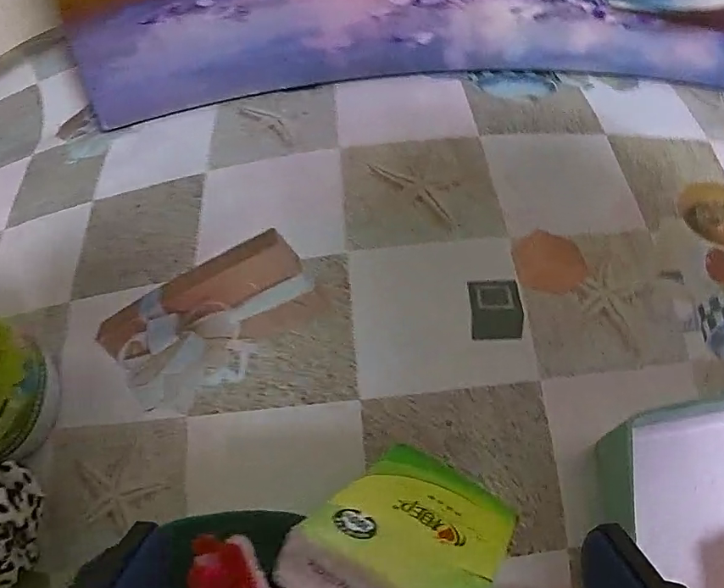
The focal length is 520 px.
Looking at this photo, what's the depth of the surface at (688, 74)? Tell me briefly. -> About 9.9 inches from the camera.
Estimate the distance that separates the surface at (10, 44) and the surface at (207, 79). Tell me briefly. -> Around 6.0 inches.
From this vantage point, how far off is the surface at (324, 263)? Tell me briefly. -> The camera is 8.3 inches from the surface at (324, 263).
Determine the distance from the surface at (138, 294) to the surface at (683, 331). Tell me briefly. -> That's roughly 9.1 inches.
